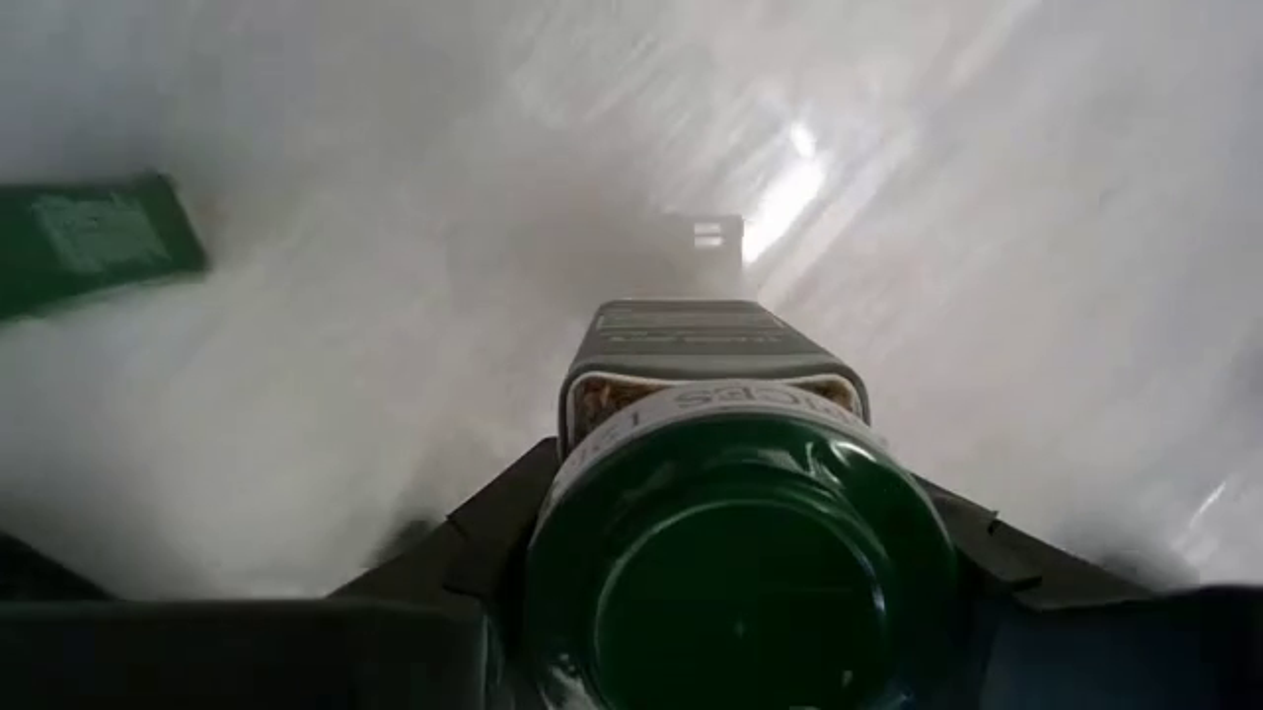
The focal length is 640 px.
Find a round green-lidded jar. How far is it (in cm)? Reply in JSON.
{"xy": [742, 559], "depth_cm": 7.0}
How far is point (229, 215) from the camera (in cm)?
19.6
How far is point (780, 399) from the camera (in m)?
0.07
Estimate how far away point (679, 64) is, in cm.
19.5
